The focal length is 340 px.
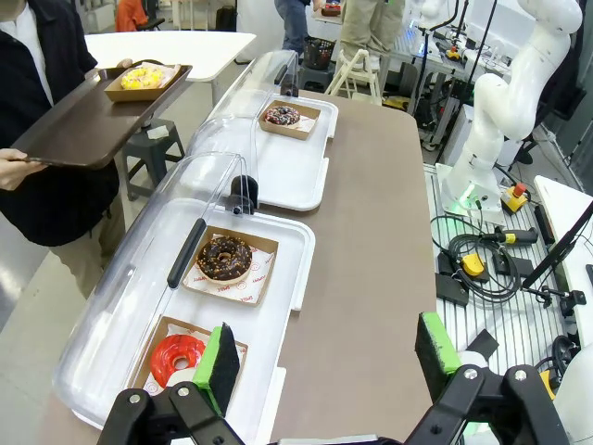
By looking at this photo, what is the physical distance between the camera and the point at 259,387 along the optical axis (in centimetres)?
45.0

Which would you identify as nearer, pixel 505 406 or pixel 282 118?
pixel 505 406

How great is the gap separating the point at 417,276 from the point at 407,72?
8.556ft

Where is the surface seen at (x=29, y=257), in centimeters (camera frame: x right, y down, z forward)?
(-154.8, 17.6, 150.9)

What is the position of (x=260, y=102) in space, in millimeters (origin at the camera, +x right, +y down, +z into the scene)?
(-66, -236, 605)

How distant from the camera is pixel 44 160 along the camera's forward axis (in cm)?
44.0

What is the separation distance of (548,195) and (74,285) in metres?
2.148

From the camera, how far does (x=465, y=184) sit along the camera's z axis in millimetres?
914

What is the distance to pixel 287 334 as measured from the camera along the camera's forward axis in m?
0.517

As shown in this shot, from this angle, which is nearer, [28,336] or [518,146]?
[28,336]

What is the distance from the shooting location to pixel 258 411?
0.424m

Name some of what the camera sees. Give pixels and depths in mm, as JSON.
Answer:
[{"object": "person", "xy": [65, 195], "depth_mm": 670}, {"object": "red donut", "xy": [165, 360], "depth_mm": 425}]

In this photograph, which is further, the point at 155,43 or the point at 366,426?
the point at 155,43

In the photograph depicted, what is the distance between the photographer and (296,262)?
0.597m

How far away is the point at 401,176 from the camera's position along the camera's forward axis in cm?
80.3

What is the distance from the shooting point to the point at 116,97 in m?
0.590

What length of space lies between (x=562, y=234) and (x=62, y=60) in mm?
1464

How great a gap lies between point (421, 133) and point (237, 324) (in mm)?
2356
